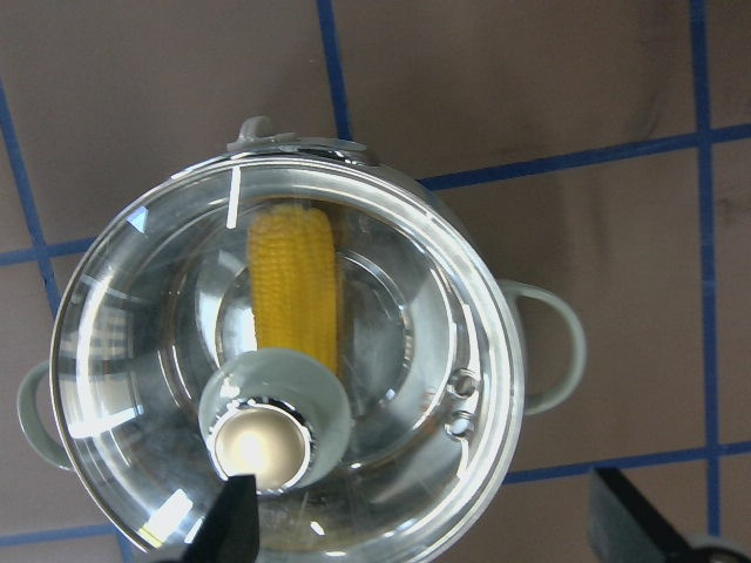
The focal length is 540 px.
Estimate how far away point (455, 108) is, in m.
0.36
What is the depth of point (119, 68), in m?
0.37
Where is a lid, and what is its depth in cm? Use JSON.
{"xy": [319, 257], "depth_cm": 29.4}
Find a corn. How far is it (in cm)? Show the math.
Position in the image: (290, 239)
Edge pixels: (251, 287), (336, 287)
Span in the image = 336 − 251 = 85 px
Actual span ≈ 4.8 cm
Distance = focal length × actual span ÷ span in the image = 540 × 4.8 ÷ 85 = 30.5 cm
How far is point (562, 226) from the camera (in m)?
0.38
